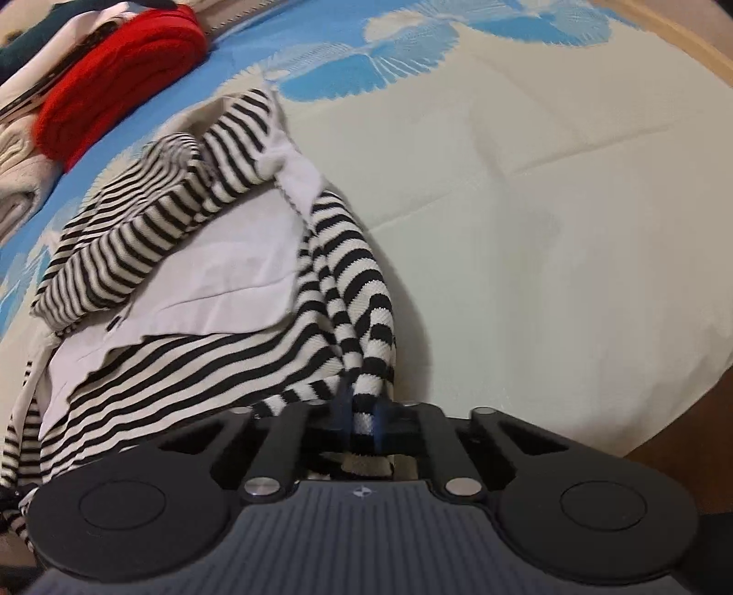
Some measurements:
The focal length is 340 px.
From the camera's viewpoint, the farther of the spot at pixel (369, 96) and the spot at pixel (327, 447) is the spot at pixel (369, 96).
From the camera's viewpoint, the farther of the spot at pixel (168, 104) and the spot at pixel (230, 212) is the spot at pixel (168, 104).
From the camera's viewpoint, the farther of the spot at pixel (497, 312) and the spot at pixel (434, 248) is the spot at pixel (434, 248).
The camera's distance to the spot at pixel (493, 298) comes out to one hundred ninety-one millimetres.
